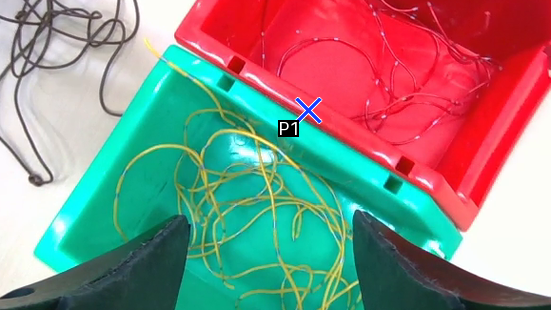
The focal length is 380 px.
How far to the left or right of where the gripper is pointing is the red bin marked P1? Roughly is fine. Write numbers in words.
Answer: Right by two centimetres.
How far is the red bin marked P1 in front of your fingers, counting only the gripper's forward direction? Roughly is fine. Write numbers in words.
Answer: Five centimetres.
